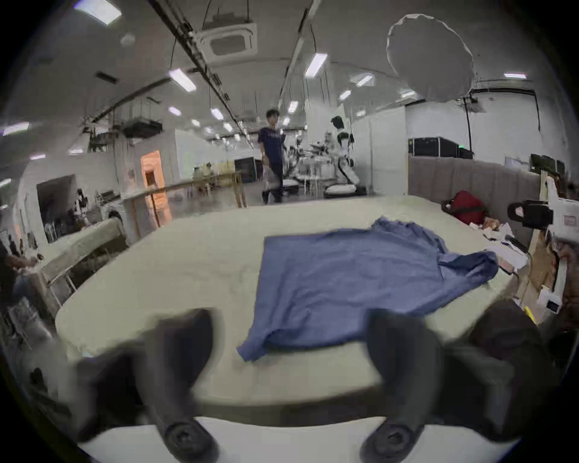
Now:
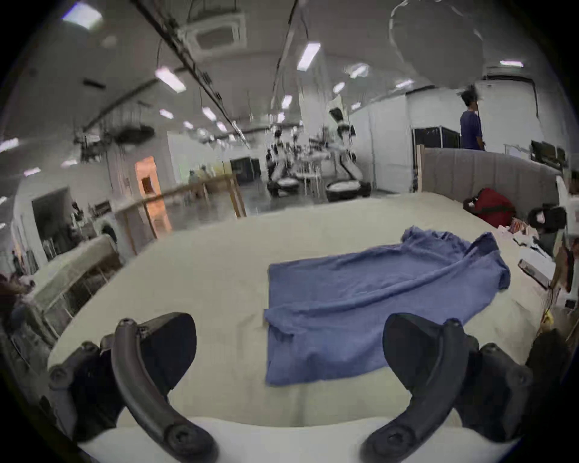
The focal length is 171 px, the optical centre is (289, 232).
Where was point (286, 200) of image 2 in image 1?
[285, 199]
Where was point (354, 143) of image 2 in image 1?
[353, 150]
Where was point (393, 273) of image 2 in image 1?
[356, 245]
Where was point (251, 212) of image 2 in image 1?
[251, 206]
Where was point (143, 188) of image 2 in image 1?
[146, 181]
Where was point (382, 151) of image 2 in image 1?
[380, 158]
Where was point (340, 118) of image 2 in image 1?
[341, 126]
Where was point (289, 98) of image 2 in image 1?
[295, 103]
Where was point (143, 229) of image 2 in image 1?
[147, 218]
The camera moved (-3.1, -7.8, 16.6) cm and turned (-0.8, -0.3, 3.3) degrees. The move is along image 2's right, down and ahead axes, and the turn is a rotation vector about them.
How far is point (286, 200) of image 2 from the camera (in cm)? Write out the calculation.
Match in image 1: (285, 199)
Lens distortion: small
Without the rotation = (285, 199) rotated by (0.8, 0.3, -3.3) degrees = (284, 197)
Parallax in y = 197 - 200 = -3 px, too small to triangulate
Depth: about 357.0 cm
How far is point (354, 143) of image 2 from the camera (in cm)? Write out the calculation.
Match in image 1: (353, 150)
Lens distortion: too large to triangulate
Depth: about 353.2 cm
